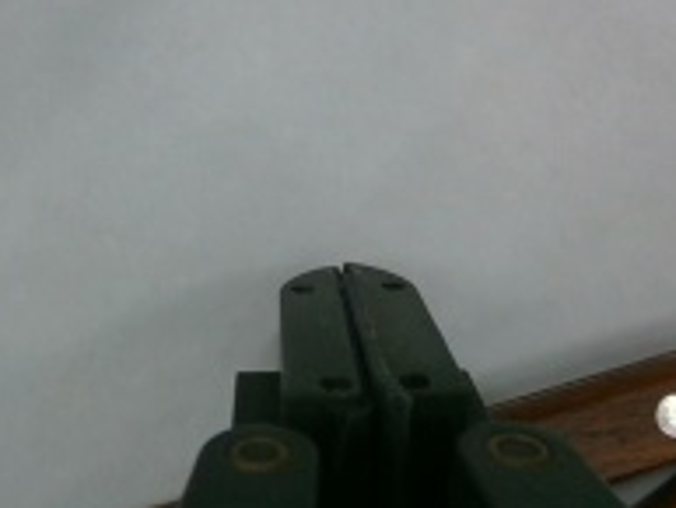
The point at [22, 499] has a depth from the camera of 10 cm.
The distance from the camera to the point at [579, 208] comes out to 11 cm.
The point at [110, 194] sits 11 cm from the camera.
